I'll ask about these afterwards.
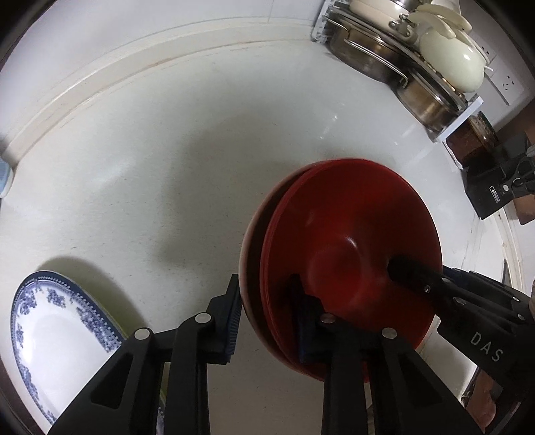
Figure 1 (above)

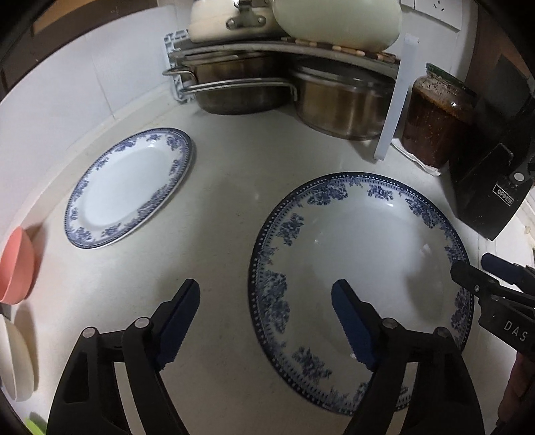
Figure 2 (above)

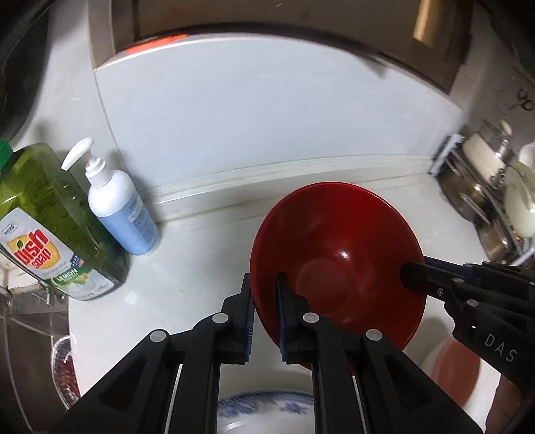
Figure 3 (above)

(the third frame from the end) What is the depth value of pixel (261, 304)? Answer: Pixel (261, 304) appears at a camera distance of 83 mm.
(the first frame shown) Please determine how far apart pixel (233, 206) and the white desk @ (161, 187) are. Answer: The 3D distance between pixel (233, 206) and the white desk @ (161, 187) comes to 67 mm.
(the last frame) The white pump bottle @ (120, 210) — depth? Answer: The white pump bottle @ (120, 210) sits 176 mm from the camera.
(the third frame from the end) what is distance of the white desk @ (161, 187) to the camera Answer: From the lens, the white desk @ (161, 187) is about 159 mm away.
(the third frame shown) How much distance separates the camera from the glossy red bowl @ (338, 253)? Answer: The distance from the camera to the glossy red bowl @ (338, 253) is 147 mm.
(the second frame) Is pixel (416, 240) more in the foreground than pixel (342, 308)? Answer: Nope
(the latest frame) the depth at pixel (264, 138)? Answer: Measured from the camera, pixel (264, 138) is 252 mm away.
